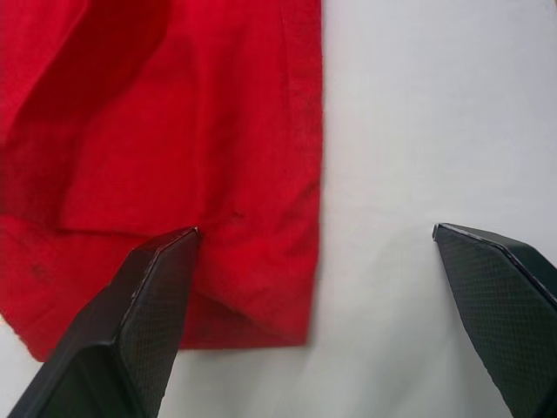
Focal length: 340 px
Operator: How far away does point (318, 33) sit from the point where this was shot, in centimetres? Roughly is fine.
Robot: 11
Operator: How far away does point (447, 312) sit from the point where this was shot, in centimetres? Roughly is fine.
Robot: 10
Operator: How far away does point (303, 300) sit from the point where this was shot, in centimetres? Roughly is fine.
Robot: 9
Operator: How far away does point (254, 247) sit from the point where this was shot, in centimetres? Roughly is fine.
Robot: 10
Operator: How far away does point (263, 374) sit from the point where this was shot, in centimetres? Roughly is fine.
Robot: 11
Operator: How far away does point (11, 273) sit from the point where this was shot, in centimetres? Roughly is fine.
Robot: 10
